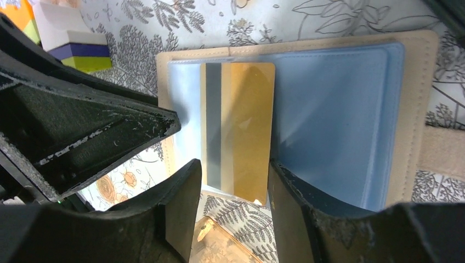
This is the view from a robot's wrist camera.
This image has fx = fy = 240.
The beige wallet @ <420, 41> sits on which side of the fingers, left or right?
Right, that's it.
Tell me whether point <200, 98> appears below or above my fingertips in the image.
In the image, point <200, 98> is above the fingertips.
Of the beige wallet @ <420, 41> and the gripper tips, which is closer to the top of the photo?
The beige wallet @ <420, 41> is nearer the top of the photo than the gripper tips.
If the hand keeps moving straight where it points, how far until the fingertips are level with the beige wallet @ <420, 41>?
Roughly 1.5 cm ahead of the tips.
